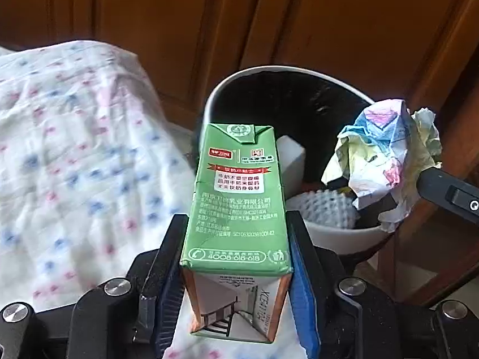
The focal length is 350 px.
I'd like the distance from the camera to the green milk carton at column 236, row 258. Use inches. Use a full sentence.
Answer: The camera sees the green milk carton at column 236, row 258 at a depth of 3.7in.
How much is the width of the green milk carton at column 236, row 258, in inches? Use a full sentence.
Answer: The green milk carton at column 236, row 258 is approximately 1.2in in width.
